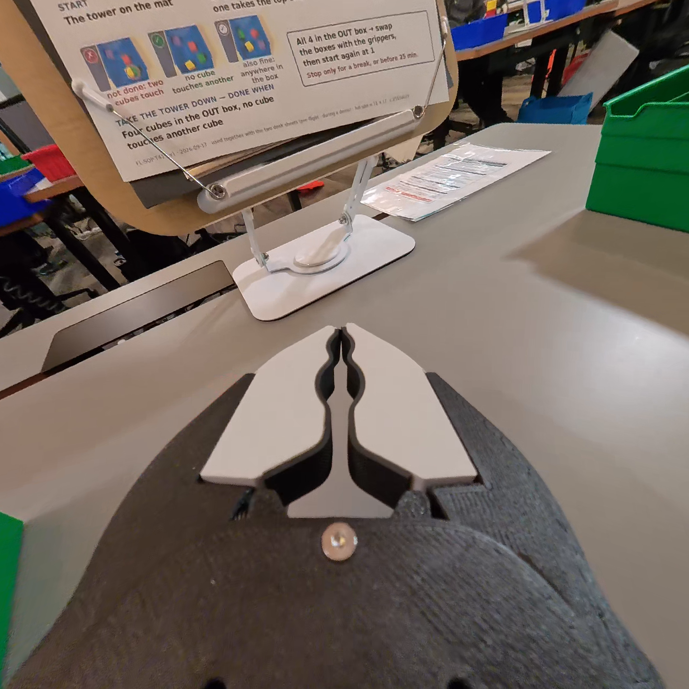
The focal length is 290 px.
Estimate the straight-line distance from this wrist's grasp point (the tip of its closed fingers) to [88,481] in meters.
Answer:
0.250

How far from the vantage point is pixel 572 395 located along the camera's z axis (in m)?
0.196

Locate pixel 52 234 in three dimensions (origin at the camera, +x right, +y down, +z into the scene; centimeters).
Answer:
(-389.9, -146.7, 385.6)

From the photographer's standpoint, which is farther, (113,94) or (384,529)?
(113,94)

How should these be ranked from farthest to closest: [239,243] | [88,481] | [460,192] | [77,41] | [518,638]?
[239,243] → [460,192] → [88,481] → [77,41] → [518,638]

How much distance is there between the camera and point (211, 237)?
6.639 feet

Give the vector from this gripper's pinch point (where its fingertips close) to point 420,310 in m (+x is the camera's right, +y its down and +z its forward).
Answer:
(0.077, -0.024, 0.142)

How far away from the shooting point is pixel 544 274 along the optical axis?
0.283m

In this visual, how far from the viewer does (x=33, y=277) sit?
4.861 feet

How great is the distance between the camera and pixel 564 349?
0.221 metres

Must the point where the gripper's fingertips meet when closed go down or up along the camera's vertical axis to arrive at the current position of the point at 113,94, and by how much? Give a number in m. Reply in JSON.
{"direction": "up", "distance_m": 0.153}

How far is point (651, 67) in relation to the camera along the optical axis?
9.801 feet

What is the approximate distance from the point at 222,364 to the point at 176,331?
10.8 centimetres

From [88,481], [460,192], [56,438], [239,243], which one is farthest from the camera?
[239,243]

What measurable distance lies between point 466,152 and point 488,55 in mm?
1880

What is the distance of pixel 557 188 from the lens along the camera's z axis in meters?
0.396

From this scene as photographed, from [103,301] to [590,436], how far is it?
24.06 inches

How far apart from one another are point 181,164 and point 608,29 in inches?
132.85

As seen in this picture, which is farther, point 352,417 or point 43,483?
point 43,483

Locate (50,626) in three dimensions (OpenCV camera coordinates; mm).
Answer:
(-170, 163, 167)

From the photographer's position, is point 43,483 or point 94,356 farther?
point 94,356

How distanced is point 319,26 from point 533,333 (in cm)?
28.9

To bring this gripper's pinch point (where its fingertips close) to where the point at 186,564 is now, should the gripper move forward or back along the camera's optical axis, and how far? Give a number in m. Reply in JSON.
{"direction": "back", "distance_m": 0.097}

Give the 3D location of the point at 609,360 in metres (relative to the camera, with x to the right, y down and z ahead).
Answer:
(0.190, 0.011, 0.207)

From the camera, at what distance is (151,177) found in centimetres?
20.1

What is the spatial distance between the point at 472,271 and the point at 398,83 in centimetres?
18.2

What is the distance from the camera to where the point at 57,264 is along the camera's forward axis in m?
2.951
